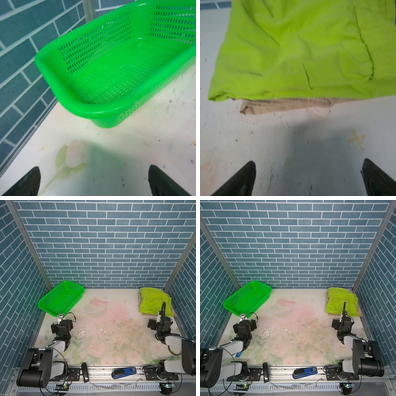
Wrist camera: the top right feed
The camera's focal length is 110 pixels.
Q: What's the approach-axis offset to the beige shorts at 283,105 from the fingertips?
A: 86 mm
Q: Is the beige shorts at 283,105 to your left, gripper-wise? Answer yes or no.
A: yes
